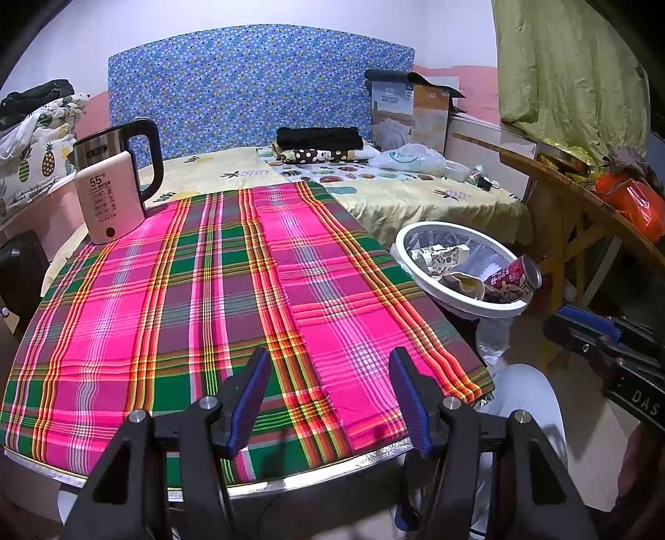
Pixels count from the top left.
Question: Which is nearest the camera out of the white-rimmed trash bin at x=419, y=232 and the red drink can at x=513, y=277?
Answer: red drink can

Question: Camera distance of the spot at x=133, y=171? I need it in inches. No need to be exact. Number only.
Answer: 14

Question: Determine the distance from the bed at x=407, y=191 to the red drink can at x=513, y=277. I need it in inches. No need to be exact. Number only.
Answer: 26

Question: Tell me if the patterned paper cup at x=440, y=256 is farther away than the bed at x=407, y=191.
Answer: No

Question: What is the depth value of the plaid tablecloth at x=188, y=298? I need it in inches. No need to be exact. Number only.
Answer: 10

Question: the spot at x=258, y=391 or the spot at x=182, y=263 nearer to camera
Answer: spot at x=258, y=391

Question: How far from the camera would you say the spot at x=130, y=216 is? I need it in inches. No need to be exact. Number only.
Answer: 15

